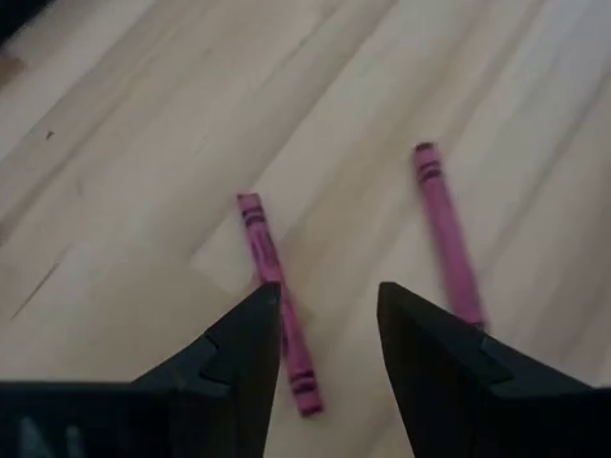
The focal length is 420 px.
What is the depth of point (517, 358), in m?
0.07
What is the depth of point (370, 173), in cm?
16.4
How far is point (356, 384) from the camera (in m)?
0.14
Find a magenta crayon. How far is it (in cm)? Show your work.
Pixel: (262, 248)
Opposite edges: (247, 194), (313, 414)
Size in the image = √((313 − 247)² + (414 − 194)²) = 230 px
Real size ≈ 8.1 cm
Depth = focal length × real size / size in the image = 420 × 8.1 / 230 = 14.8 cm
